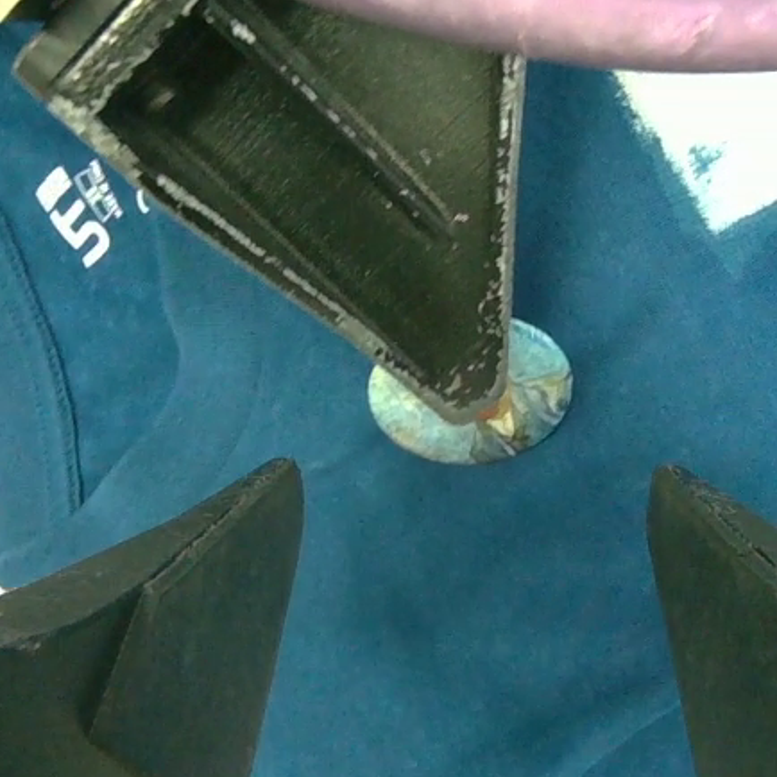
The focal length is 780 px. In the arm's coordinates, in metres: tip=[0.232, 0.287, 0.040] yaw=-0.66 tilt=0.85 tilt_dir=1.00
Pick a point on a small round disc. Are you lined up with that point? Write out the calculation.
Small round disc: at (518, 423)
Spot straight below the gripper: (486, 463)
Error right in the picture ~ 0.008 m
Error up in the picture ~ 0.010 m
Picture right, in the arm's axes = (cos(yaw), sin(yaw)) = (cos(-0.66), sin(-0.66)) = (0.790, -0.613)
Picture up, in the arm's axes = (-sin(yaw), cos(yaw)) = (0.613, 0.790)
Move = error right * picture right + error up * picture up = 0.008 * (0.790, -0.613) + 0.010 * (0.613, 0.790) = (0.012, 0.003) m
Target = tip + move = (0.232, 0.287) + (0.012, 0.003) = (0.244, 0.290) m
Length of the move = sqrt(0.012**2 + 0.003**2) = 0.012 m
Lined up (within 0.02 m)? 0.012 < 0.02, so yes
